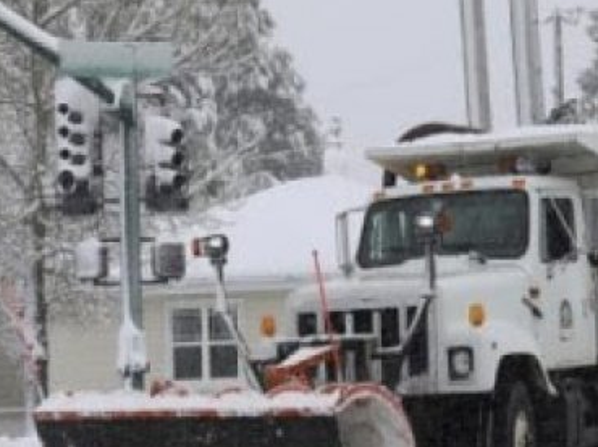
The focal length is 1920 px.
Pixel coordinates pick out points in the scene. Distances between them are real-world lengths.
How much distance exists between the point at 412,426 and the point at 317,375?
1013mm

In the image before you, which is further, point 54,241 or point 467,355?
point 54,241

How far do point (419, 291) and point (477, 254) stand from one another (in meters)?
1.36

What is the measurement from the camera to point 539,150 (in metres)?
16.4

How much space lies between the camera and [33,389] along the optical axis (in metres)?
24.6

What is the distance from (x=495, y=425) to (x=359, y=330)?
1.26 m

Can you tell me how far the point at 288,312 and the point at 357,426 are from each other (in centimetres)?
243

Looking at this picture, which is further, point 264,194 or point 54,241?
point 264,194

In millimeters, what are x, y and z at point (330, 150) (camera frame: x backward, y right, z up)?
(-45556, 744, 1718)

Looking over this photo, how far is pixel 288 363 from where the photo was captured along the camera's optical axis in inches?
544

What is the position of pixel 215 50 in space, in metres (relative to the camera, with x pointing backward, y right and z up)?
(-25.37, -1.10, 2.28)

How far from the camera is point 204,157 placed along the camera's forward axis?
28264 mm

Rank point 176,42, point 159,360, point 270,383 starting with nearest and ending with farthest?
point 270,383, point 176,42, point 159,360

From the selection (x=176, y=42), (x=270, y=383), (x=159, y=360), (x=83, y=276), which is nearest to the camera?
(x=270, y=383)

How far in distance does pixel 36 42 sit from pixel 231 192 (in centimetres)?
1385

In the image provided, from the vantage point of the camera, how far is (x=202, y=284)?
3307 centimetres

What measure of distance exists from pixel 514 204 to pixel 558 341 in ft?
3.87

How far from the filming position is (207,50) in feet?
83.3

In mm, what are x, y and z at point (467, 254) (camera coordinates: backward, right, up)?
(-15663, 1373, -251)

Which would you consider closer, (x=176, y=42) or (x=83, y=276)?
(x=83, y=276)

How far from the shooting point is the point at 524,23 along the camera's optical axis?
22.7 metres

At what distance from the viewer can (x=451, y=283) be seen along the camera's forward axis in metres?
14.7

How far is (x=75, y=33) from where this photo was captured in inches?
1001
